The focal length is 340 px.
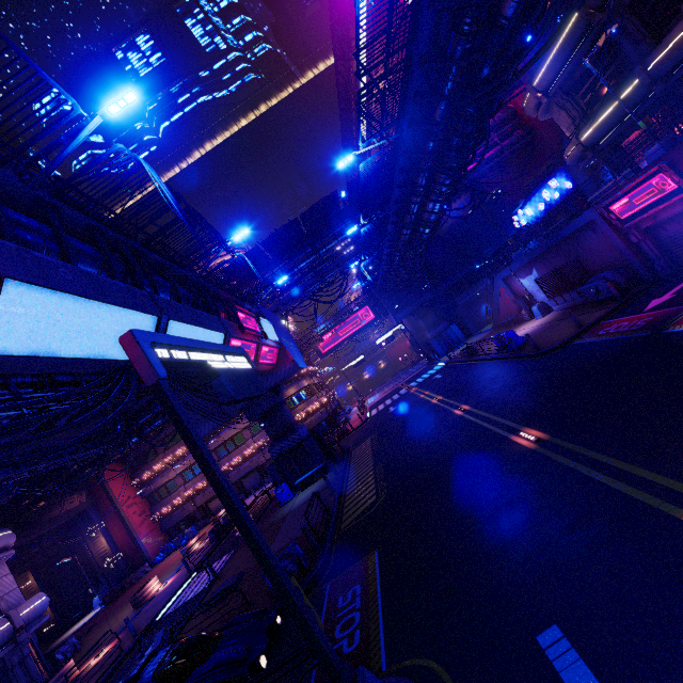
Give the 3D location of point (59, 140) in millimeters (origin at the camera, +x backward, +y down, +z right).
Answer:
(-7957, -4687, -6577)

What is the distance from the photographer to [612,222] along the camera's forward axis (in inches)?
676

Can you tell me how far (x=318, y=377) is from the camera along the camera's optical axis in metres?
56.3

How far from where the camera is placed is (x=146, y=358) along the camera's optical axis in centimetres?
550

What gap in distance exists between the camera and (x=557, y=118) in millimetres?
23547

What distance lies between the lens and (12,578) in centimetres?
2134

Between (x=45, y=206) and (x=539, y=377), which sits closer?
(x=45, y=206)

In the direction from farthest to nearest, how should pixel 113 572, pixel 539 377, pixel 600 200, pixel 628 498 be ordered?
pixel 113 572 → pixel 600 200 → pixel 539 377 → pixel 628 498

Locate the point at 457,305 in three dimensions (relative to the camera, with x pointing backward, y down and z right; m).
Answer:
(-44.88, -4.70, 15.22)

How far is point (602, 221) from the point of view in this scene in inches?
682

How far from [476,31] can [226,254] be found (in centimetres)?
3233

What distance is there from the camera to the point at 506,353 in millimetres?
22656

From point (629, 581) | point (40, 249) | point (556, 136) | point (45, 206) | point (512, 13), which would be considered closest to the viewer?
point (629, 581)

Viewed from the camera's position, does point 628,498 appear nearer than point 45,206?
Yes

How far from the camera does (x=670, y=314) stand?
1245cm

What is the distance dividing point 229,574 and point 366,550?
10.1 meters

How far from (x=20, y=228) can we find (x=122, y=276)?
9.98ft

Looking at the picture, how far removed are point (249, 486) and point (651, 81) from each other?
153 ft

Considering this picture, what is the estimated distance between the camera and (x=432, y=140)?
15797mm

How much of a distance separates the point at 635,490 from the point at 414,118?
50.2ft

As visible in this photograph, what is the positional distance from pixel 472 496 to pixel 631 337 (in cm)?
898

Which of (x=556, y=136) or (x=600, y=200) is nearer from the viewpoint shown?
(x=600, y=200)

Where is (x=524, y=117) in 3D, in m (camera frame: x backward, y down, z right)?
(-34.53, -22.61, 18.51)
